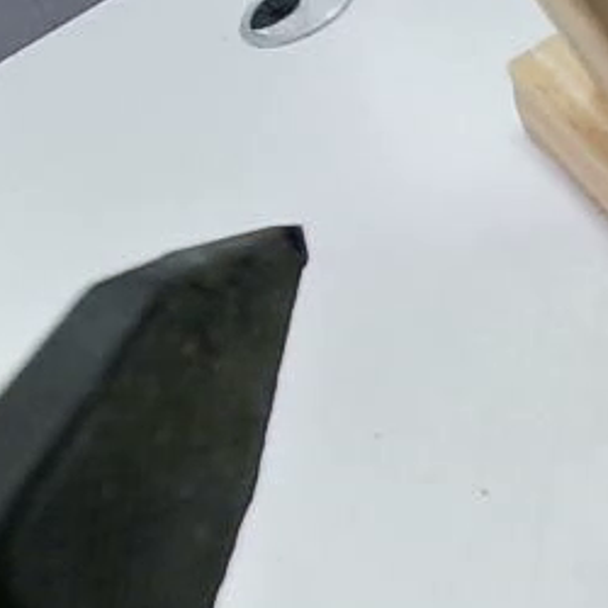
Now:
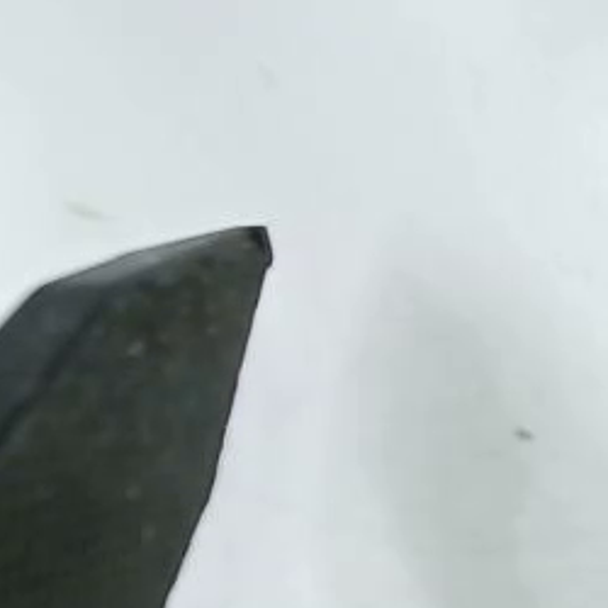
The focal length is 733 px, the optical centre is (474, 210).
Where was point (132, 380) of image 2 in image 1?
on the gripper
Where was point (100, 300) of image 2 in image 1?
on the gripper
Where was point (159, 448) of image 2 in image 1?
on the gripper
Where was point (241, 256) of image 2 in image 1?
on the gripper
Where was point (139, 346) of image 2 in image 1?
on the gripper
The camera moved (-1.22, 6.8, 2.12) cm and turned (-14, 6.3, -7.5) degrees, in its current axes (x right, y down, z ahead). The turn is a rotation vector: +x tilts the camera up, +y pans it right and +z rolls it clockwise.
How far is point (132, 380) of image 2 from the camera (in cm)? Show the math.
Same point in image 1: it moves with the camera, so can't triangulate
Depth ≈ 6.8 cm
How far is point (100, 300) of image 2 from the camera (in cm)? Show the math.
Same point in image 1: it moves with the camera, so can't triangulate
Depth ≈ 6.7 cm
